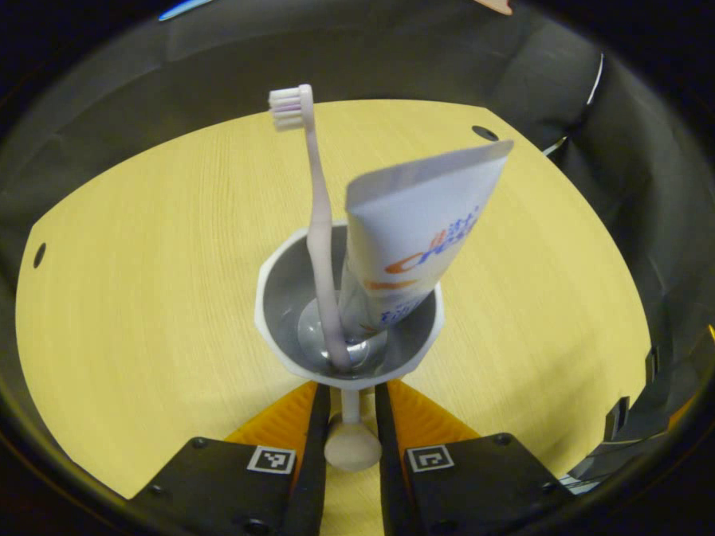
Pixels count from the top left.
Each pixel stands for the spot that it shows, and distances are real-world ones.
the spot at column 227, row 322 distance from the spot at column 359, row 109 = 0.46m
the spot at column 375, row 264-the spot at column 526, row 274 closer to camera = the spot at column 375, row 264
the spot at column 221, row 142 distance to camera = 0.33m
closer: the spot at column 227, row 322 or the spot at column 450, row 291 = the spot at column 227, row 322
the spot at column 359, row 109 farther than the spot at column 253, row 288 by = 0.18m
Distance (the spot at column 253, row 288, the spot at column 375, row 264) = 0.19m
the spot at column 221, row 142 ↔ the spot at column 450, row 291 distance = 0.41m
